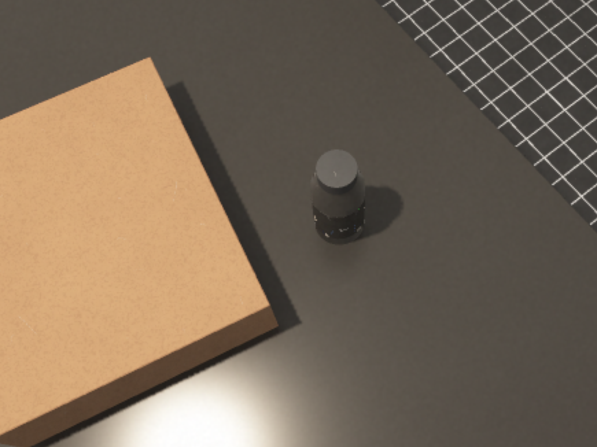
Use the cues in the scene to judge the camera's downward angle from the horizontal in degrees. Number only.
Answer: 69
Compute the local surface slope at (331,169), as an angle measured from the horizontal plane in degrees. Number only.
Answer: 0
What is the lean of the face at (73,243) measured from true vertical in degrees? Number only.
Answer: 90
